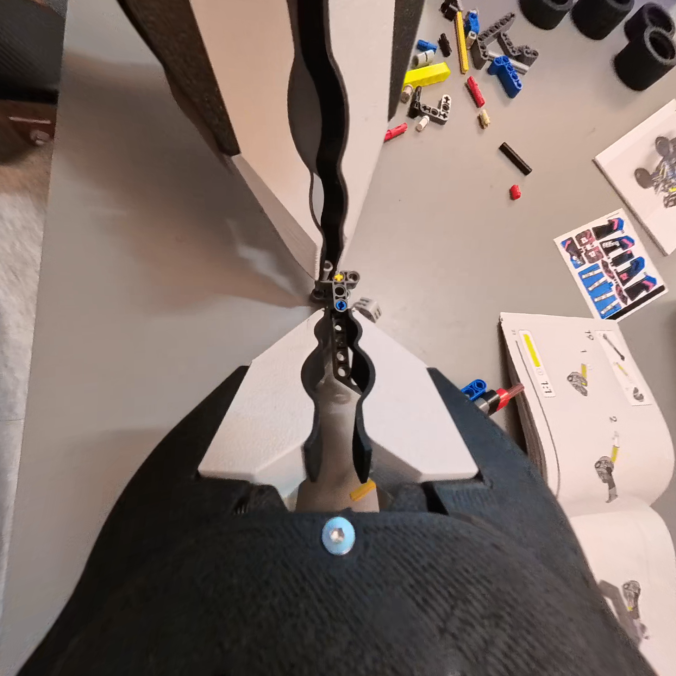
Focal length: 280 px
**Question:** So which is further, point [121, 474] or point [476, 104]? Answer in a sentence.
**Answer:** Point [476, 104] is the more distant one.

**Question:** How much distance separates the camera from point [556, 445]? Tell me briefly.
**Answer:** Depth: 0.167 m.

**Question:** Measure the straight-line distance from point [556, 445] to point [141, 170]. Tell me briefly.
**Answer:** About 0.289 m.

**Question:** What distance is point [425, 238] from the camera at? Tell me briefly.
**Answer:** Estimated at 0.196 m.

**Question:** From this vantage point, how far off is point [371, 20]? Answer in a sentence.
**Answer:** It's about 0.086 m away.

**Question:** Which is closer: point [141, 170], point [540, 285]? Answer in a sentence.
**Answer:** Point [141, 170] is nearer the lens.

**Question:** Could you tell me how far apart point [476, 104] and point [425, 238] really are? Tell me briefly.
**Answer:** Best guess: 0.130 m.

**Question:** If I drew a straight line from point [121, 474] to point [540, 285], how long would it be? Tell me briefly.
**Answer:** Close to 0.286 m.

